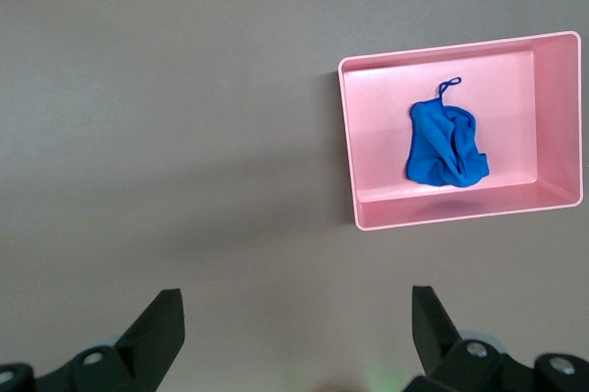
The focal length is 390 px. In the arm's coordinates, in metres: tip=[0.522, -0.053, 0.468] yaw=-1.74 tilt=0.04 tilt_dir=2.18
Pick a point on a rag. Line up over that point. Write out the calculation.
Rag: pixel (448, 145)
Going straight down, the gripper lands at: (322, 147)
Error right in the picture ≈ 0.183 m
Error up in the picture ≈ 0.010 m
Picture right, in the arm's axes = (cos(yaw), sin(yaw)) = (cos(-1.74), sin(-1.74)) = (-0.168, -0.986)
Picture up, in the arm's axes = (-sin(yaw), cos(yaw)) = (0.986, -0.168)
Move = error right * picture right + error up * picture up = 0.183 * (-0.168, -0.986) + 0.010 * (0.986, -0.168) = (-0.021, -0.182) m
Goal = tip + move = (0.522, -0.053) + (-0.021, -0.182) = (0.501, -0.235) m
Distance to move = sqrt((-0.021)^2 + (-0.182)^2) = 0.183 m
Lined up before moving (within 0.02 m)? 0.183 >= 0.02, so no
